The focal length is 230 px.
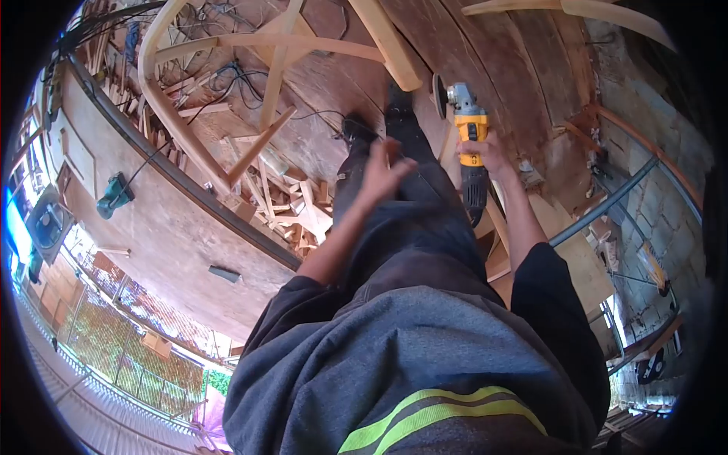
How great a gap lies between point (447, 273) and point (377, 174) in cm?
23.4

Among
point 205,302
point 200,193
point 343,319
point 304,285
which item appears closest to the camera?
point 343,319

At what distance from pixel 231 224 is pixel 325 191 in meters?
0.841

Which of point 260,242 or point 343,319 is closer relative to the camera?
point 343,319

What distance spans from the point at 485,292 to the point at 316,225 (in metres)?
1.248

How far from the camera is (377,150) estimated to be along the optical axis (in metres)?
0.459

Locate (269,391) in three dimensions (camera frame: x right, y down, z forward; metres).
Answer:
(-0.081, 0.140, 0.146)

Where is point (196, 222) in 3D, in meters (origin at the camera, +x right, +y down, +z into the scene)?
(-0.497, -0.004, 0.552)

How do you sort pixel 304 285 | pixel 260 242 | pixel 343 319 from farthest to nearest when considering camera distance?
1. pixel 260 242
2. pixel 304 285
3. pixel 343 319

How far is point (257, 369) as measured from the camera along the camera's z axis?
0.554ft

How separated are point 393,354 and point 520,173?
160.9 centimetres

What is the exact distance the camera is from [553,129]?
43.84 inches

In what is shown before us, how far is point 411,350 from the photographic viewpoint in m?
0.147

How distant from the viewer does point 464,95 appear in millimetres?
352

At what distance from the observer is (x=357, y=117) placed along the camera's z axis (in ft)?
3.519

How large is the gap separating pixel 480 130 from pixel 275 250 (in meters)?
0.640

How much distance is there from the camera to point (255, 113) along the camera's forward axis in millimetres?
1025

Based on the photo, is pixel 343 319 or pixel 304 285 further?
pixel 304 285

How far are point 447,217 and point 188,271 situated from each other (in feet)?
3.208

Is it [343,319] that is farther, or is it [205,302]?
[205,302]

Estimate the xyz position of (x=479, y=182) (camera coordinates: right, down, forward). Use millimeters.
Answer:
(229, -84, 427)

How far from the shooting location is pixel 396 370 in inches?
6.11

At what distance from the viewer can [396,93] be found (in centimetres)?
97.7
